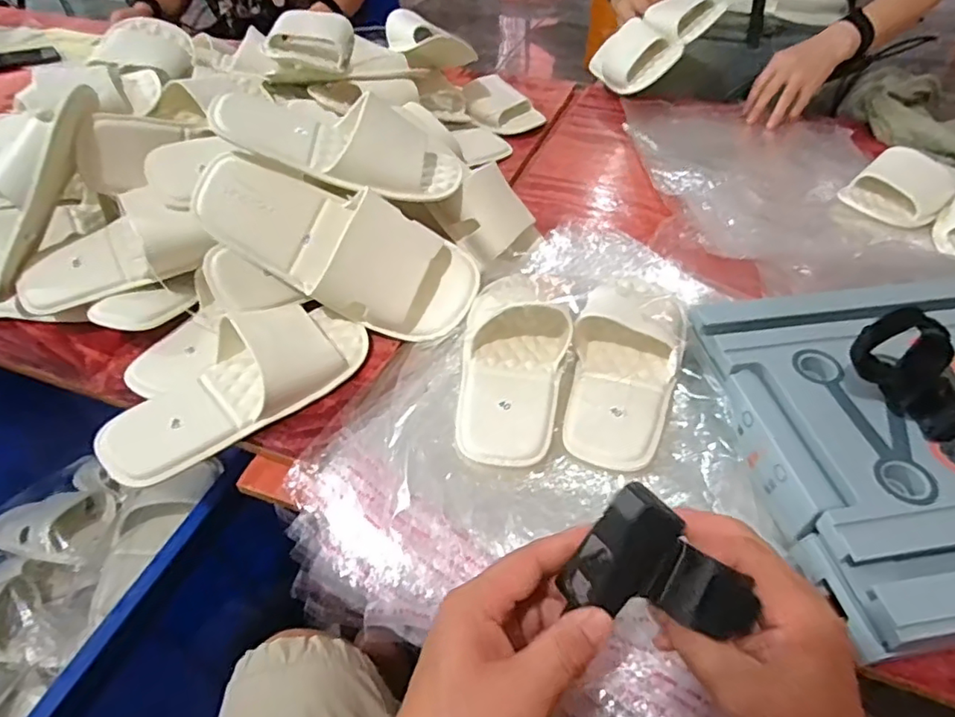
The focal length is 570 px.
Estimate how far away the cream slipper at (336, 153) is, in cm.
56.1
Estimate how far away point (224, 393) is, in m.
0.48
